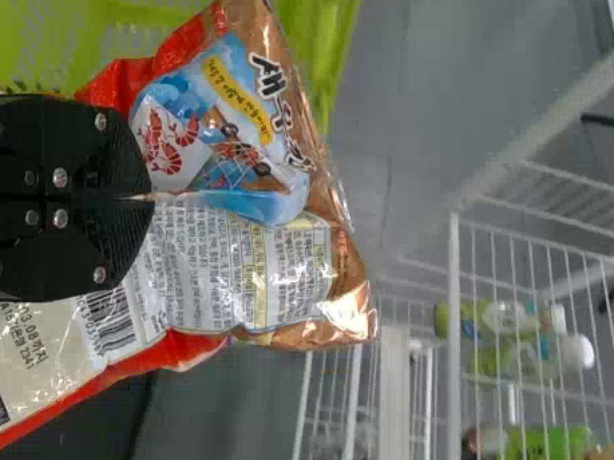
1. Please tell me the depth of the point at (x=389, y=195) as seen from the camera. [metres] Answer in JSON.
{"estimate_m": 1.386}
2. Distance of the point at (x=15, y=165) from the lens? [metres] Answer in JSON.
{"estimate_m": 0.117}
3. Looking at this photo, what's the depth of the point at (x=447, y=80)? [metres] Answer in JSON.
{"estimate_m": 1.611}
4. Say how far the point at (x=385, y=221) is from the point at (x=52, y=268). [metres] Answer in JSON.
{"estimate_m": 1.249}
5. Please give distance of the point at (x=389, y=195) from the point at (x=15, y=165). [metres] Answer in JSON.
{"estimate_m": 1.302}
